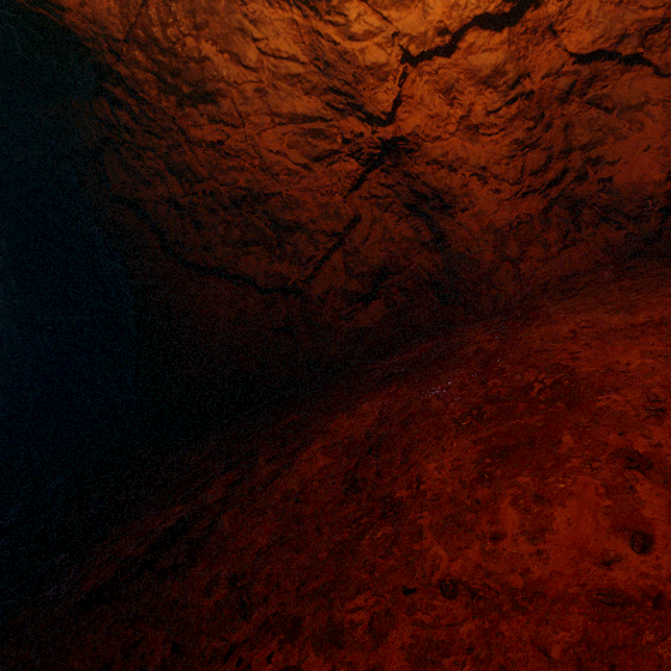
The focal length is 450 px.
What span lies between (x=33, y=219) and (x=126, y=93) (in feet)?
8.52

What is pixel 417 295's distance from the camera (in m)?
4.44

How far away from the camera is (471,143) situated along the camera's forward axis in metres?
3.66

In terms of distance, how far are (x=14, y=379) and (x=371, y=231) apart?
208 inches

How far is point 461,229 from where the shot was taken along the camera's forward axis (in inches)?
156

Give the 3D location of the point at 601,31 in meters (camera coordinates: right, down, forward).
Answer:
(2.06, -2.35, 3.13)

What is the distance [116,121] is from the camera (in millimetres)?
4468

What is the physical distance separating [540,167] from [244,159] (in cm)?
279

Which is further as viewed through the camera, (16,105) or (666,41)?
(16,105)

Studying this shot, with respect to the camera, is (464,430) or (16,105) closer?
(464,430)

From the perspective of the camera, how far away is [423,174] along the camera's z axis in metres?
3.89

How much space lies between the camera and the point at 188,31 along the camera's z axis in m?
3.80

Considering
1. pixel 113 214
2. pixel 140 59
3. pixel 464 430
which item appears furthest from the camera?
pixel 113 214

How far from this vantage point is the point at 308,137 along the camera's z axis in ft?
13.9

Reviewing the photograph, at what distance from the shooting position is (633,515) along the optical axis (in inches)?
60.6

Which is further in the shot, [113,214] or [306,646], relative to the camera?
[113,214]

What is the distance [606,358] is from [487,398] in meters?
0.66

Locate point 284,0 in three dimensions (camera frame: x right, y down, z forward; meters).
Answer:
(-0.42, -2.76, 3.47)

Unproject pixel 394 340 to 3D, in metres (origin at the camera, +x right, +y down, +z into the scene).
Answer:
(0.58, 0.03, 4.37)

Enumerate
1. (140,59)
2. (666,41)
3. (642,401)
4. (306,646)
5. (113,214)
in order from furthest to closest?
(113,214) → (140,59) → (666,41) → (642,401) → (306,646)

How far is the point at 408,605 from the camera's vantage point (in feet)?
5.41

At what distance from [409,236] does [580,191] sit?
1.58 meters

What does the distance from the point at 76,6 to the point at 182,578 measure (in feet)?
14.3
